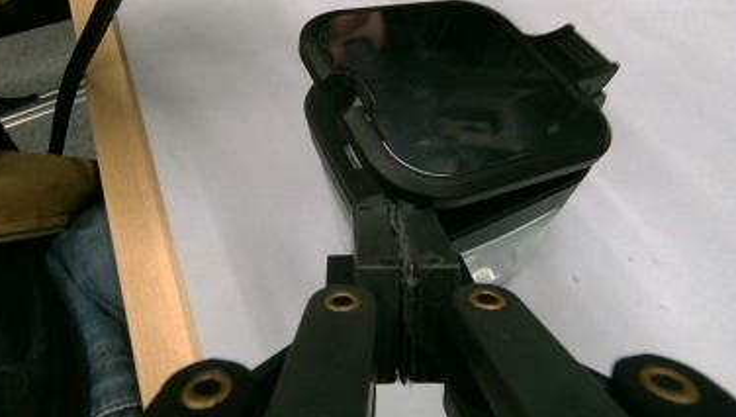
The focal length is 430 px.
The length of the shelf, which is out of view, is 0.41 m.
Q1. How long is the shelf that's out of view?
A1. The shelf is 0.41 m long.

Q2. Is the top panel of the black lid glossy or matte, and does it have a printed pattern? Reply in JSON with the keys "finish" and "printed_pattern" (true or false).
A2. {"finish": "glossy", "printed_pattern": false}

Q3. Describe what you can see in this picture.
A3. A black gripper with closed jaws is in front of a clear container with a glossy black lid that is slightly raised. They are over a white surface with a wooden edge on the left. Beyond that edge, some blue denim and brown fabric can be seen.

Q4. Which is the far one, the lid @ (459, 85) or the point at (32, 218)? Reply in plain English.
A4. The point at (32, 218) is further.

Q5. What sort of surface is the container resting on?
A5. A plain white surface

